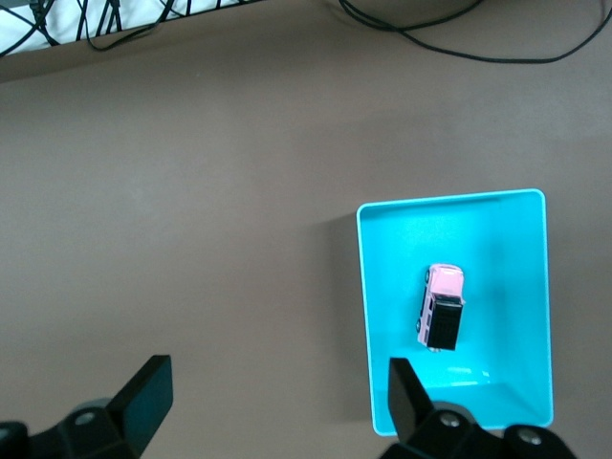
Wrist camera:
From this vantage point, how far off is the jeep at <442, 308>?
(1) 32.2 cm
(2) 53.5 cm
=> 2
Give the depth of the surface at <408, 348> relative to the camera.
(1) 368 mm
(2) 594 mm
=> 2
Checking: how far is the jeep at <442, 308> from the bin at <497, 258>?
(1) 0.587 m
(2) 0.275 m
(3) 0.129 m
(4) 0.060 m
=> 3
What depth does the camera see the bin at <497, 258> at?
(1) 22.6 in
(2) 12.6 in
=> 1
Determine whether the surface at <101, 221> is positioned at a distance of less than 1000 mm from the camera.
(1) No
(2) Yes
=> 2
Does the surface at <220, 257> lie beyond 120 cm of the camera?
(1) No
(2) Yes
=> 1
